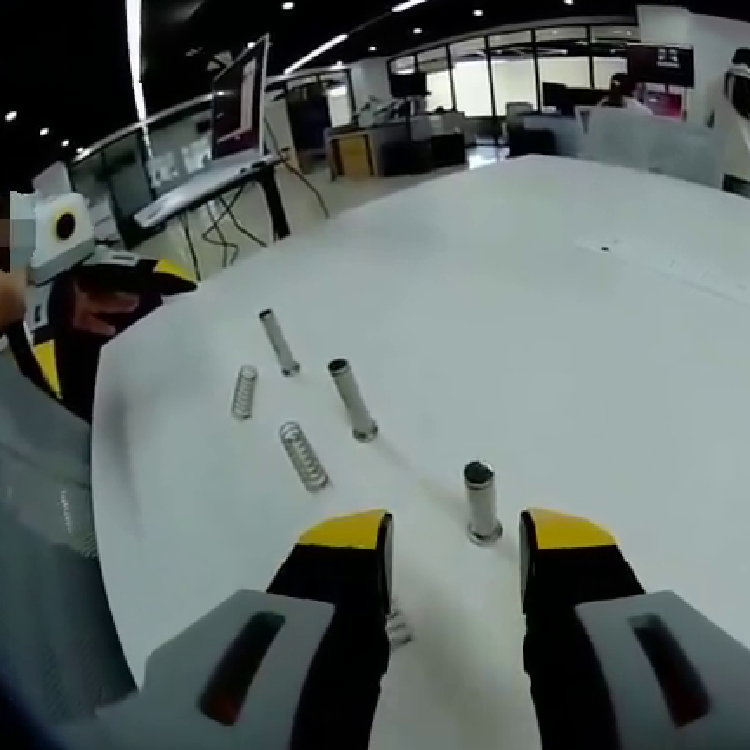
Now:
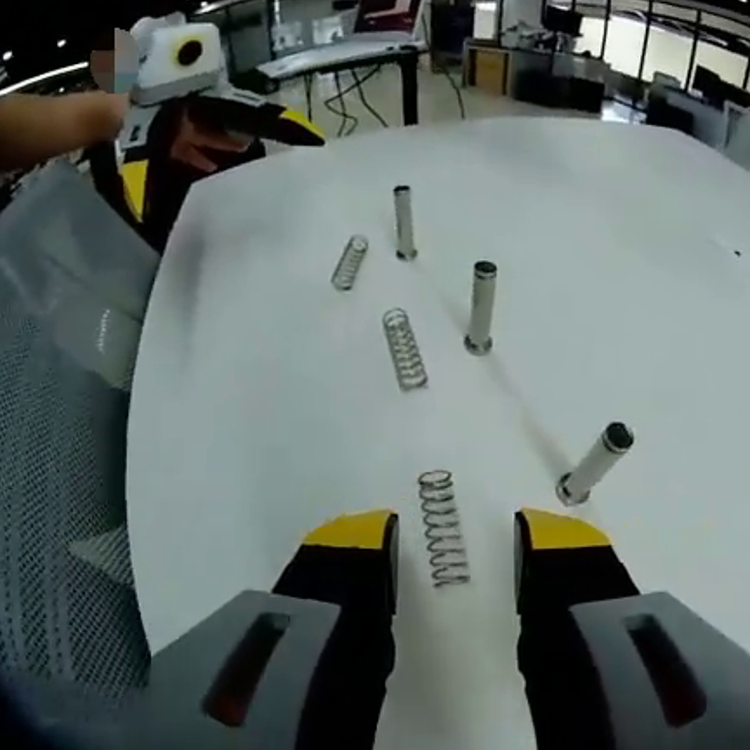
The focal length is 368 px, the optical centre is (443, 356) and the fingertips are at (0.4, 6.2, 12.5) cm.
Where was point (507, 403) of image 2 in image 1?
[404, 476]
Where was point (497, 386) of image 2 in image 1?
[391, 464]
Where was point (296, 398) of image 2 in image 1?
[227, 524]
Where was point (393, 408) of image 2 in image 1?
[306, 510]
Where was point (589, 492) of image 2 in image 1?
[500, 526]
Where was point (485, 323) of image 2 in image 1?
[361, 412]
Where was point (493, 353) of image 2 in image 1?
[380, 435]
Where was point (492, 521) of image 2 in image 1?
[423, 583]
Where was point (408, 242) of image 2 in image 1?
[288, 358]
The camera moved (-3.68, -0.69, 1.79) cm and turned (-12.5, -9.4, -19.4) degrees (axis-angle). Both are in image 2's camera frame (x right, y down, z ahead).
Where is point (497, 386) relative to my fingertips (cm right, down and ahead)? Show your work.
Same point in image 1: (391, 464)
Lens distortion: small
With the camera's turn undone = (391, 464) rotated by (12.5, 9.4, 19.4) degrees = (433, 369)
Shift in x = 433 - 497 = -64 px
Pixels from centre = 433 - 443 = -10 px
Depth = (focal length · move right - pixels from centre · move ahead) / shift = (368 · (-3.68) - (-10) · 1.79) / (-64) = (-1354.24 - (-17.9)) / (-64) = -1336.34 / (-64) = 20.9 cm
Right of the camera = (x - centre x) · depth / focal length = (497 - 443) · 20.9 / 368 = 3.1 cm
Down from the camera = (y - centre y) · depth / focal length = (386 - 356) · 20.9 / 368 = 1.7 cm
Offset = (right, down, depth) - fingertips = (3.1, 1.7, 20.9) - (0.4, 6.2, 12.5) = (2.7, -4.5, 8.4) cm
Would closing now pinch that exact spot? no
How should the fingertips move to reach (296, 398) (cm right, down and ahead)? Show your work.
Same point in image 1: (227, 524)
Lens distortion: too large to triangulate
Estimated depth ≈ 19.2 cm
Right of the camera ≈ -8.2 cm
Down from the camera ≈ 2.4 cm
Offset = (right, down, depth) - fingertips = (-8.2, 2.4, 19.2) - (0.4, 6.2, 12.5) = (-8.6, -3.8, 6.7) cm
Would closing now pinch that exact spot? no
